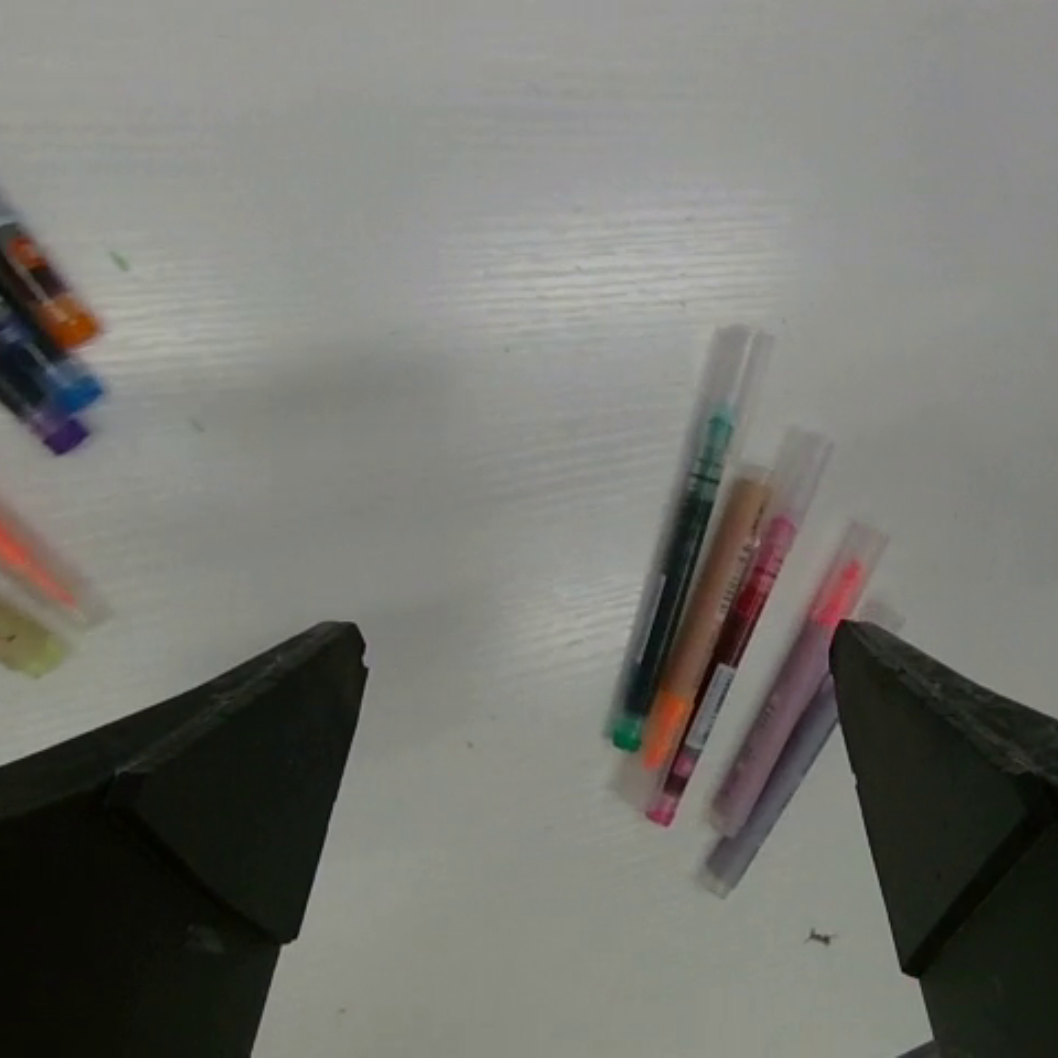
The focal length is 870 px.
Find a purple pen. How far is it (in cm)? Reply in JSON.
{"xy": [803, 673], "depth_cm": 30.4}
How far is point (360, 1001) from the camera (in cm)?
26.8
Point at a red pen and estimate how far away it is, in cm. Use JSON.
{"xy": [807, 450], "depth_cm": 29.4}
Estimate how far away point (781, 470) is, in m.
0.291
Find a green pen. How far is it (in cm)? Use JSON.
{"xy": [739, 353], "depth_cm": 27.9}
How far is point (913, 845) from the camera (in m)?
0.108
